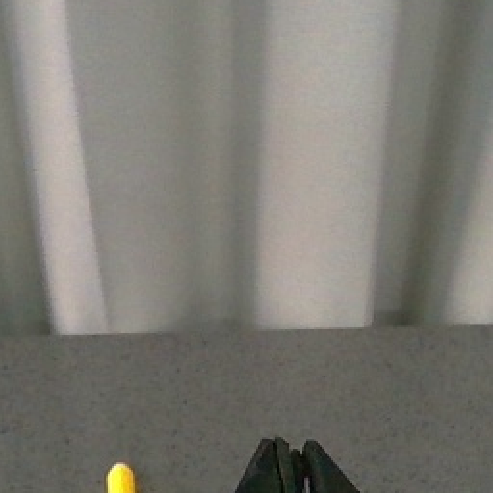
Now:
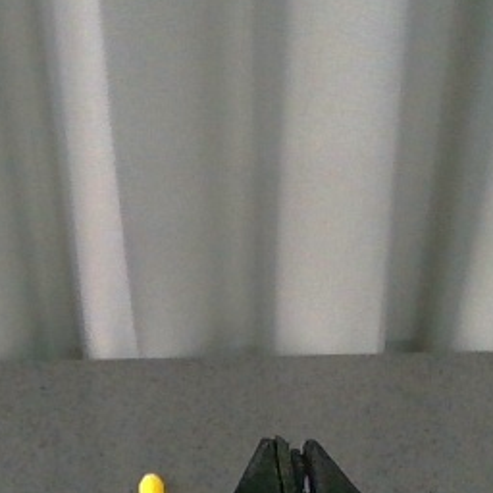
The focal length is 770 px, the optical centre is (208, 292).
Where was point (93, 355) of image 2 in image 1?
[60, 330]
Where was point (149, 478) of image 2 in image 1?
[118, 467]
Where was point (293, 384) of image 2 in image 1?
[275, 361]
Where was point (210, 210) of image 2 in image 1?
[185, 174]
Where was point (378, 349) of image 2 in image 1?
[365, 323]
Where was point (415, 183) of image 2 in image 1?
[406, 145]
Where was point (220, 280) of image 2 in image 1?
[196, 249]
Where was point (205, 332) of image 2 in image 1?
[180, 305]
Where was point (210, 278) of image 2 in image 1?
[186, 247]
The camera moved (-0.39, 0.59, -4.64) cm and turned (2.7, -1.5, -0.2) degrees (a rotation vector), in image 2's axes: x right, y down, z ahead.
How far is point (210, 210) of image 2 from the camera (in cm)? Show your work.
Same point in image 1: (185, 174)
Lens distortion: small
With the camera's turn undone = (185, 174) rotated by (-2.7, 1.5, 0.2) degrees = (206, 211)
Disparity in x = 206 − 210 = -4 px, too small to triangulate
Depth ≈ 61.3 cm
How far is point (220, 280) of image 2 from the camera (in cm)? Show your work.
Same point in image 1: (196, 249)
Lens distortion: small
With the camera's turn undone = (196, 249) rotated by (-2.7, 1.5, 0.2) degrees = (216, 285)
Disparity in y = 285 − 280 = 5 px, too small to triangulate
Depth ≈ 65.6 cm
